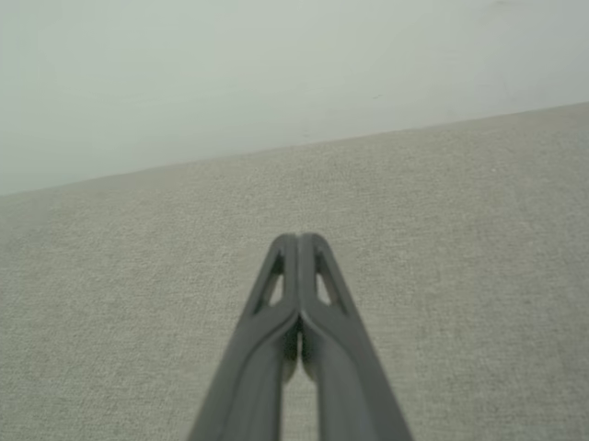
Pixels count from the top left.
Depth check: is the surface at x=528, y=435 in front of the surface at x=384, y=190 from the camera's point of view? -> yes
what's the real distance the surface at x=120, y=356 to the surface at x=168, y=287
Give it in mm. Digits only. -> 61
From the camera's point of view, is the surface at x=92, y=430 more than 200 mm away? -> yes
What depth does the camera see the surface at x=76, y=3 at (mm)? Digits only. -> 611
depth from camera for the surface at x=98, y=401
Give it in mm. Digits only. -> 268
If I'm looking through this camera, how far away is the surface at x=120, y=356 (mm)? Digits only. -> 292
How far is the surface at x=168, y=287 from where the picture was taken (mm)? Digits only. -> 336
